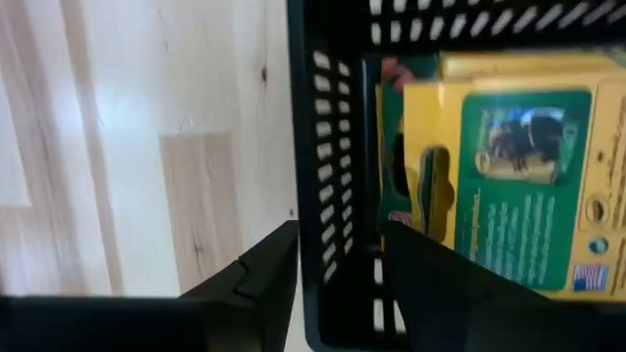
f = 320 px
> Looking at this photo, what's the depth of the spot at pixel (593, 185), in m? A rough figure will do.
roughly 0.09m
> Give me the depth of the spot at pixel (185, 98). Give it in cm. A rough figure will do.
roughly 15cm
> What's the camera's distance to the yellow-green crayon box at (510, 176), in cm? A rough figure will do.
roughly 10cm
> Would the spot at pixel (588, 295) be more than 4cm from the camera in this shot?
yes
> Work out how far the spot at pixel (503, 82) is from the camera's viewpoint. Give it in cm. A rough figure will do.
roughly 9cm
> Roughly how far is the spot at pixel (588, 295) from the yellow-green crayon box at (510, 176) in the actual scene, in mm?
roughly 45mm
